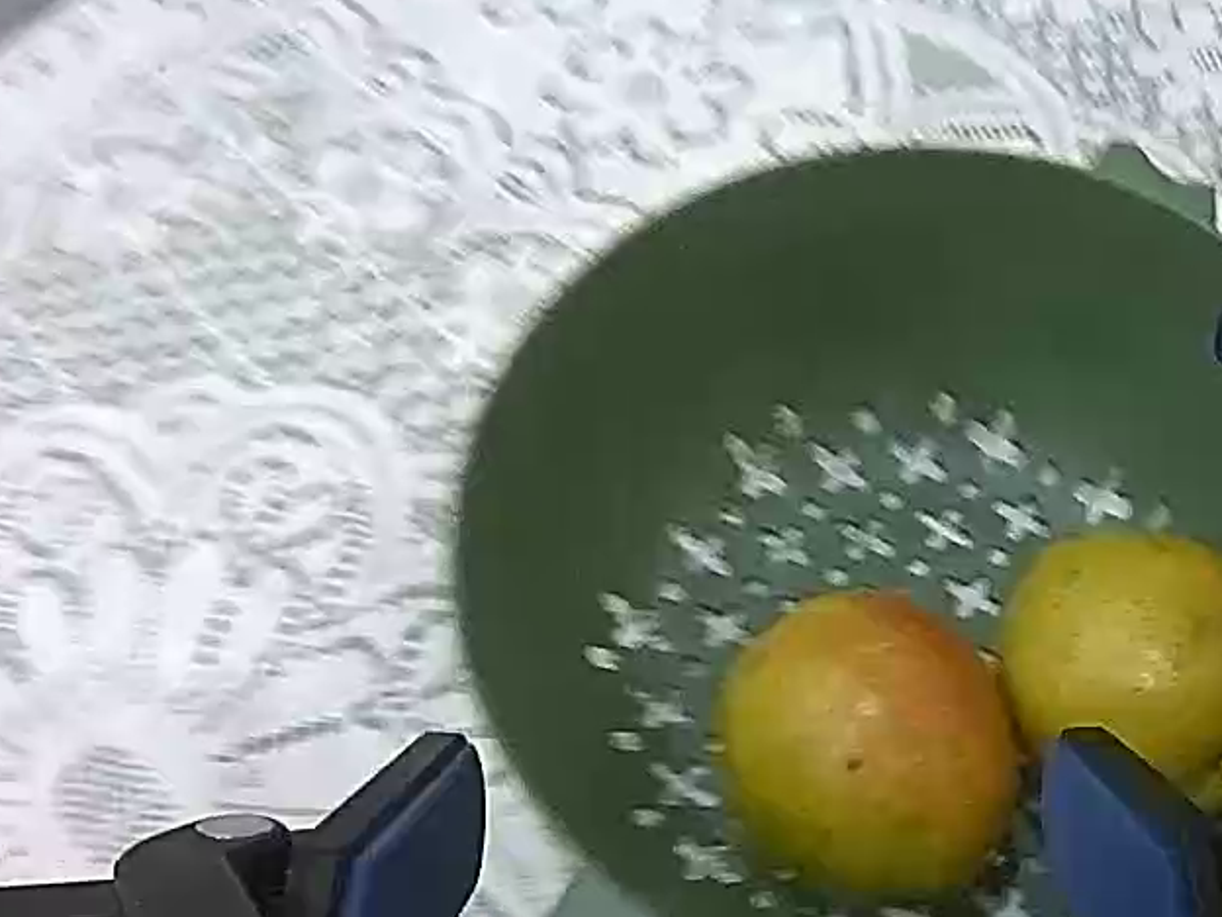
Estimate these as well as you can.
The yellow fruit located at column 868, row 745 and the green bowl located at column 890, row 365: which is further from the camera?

green bowl

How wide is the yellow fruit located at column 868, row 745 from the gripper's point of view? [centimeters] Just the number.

6.0

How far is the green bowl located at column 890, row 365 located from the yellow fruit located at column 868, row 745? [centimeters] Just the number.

12.7

